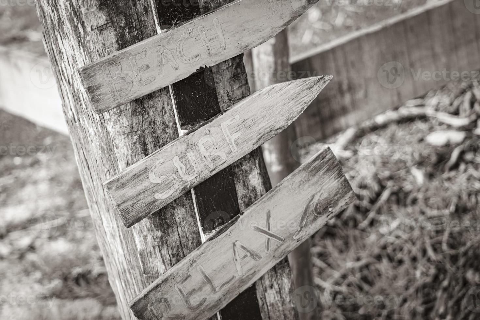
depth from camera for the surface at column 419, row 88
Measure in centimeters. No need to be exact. 137
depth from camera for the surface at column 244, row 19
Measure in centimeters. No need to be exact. 96
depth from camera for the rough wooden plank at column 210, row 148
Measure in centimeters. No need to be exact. 98
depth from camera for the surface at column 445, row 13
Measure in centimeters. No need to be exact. 135
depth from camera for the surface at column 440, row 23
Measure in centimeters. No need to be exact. 135
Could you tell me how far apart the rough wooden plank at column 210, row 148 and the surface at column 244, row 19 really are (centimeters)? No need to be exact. 22
